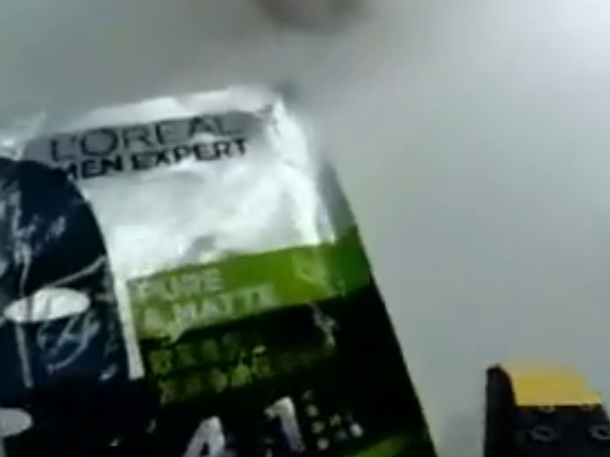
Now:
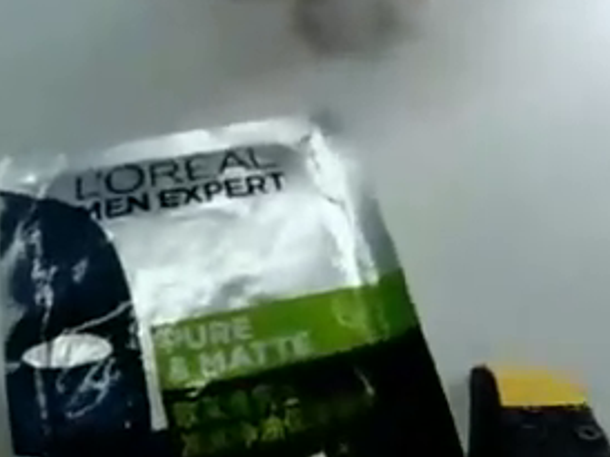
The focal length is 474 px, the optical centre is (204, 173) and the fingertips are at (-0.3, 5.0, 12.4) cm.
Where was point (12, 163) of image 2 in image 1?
out of view
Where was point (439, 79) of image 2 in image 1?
[394, 56]
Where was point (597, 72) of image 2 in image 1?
[549, 58]
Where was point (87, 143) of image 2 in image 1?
[62, 110]
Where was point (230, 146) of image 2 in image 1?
[197, 113]
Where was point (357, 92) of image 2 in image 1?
[316, 66]
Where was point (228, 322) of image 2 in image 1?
[199, 275]
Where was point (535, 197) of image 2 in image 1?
[483, 170]
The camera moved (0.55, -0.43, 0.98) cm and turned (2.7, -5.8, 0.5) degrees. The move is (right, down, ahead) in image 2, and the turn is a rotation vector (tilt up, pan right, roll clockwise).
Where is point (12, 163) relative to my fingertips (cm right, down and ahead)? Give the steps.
In image 1: out of view, so can't triangulate
Depth ≈ 15.5 cm
Right of the camera ≈ -6.7 cm
Down from the camera ≈ -0.3 cm
From the fingertips = (right, down, depth) − fingertips = (-6.7, -0.3, 15.5) − (-0.3, 5.0, 12.4) = (-6.4, -5.3, 3.1) cm
Between the fingers? no
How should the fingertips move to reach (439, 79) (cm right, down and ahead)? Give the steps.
In image 1: (394, 56)
Lens distortion: too large to triangulate
Depth ≈ 17.8 cm
Right of the camera ≈ 9.8 cm
Down from the camera ≈ -4.0 cm
From the fingertips = (right, down, depth) − fingertips = (9.8, -4.0, 17.8) − (-0.3, 5.0, 12.4) = (10.1, -9.0, 5.4) cm
Between the fingers? no
